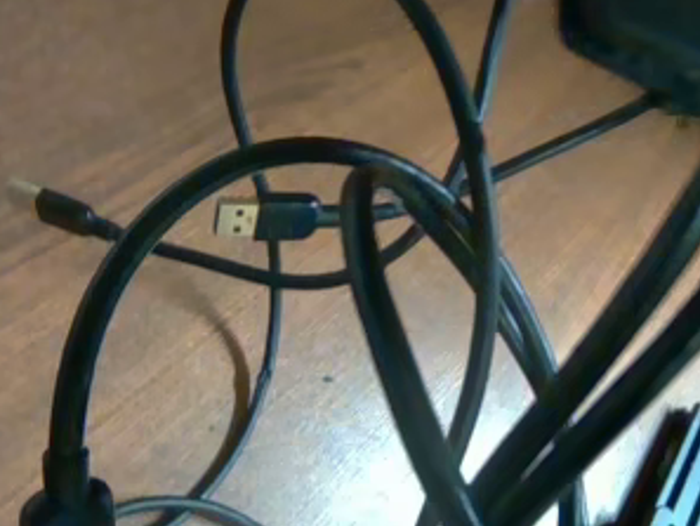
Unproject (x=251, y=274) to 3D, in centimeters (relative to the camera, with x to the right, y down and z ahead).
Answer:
(-4.9, 0.6, 39.5)

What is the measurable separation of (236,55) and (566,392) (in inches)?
15.36

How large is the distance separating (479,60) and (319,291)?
0.25 m

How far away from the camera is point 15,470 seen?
30.8 centimetres

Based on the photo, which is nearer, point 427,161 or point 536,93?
point 427,161

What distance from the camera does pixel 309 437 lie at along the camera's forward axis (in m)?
0.37

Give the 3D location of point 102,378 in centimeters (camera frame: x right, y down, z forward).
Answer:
(-10.7, 5.1, 33.9)

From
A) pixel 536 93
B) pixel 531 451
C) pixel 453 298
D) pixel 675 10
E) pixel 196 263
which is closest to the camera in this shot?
pixel 675 10

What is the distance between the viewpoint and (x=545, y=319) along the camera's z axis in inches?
19.21

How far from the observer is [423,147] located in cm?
49.9

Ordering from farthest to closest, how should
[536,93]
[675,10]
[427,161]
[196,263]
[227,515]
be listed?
[536,93], [427,161], [196,263], [227,515], [675,10]

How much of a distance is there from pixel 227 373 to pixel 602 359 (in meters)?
0.29

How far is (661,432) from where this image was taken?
0.50 m

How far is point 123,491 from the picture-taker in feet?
1.05

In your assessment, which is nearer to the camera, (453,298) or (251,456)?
(251,456)

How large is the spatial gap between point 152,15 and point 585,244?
32.1 centimetres

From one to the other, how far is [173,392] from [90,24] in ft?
0.66

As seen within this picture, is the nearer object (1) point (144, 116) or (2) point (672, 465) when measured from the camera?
(1) point (144, 116)

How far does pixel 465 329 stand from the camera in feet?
1.48

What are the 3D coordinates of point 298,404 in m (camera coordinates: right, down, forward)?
(-0.025, 0.070, 0.378)

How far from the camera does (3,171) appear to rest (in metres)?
0.36

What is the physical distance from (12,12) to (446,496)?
1.243ft

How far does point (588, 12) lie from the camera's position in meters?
0.08
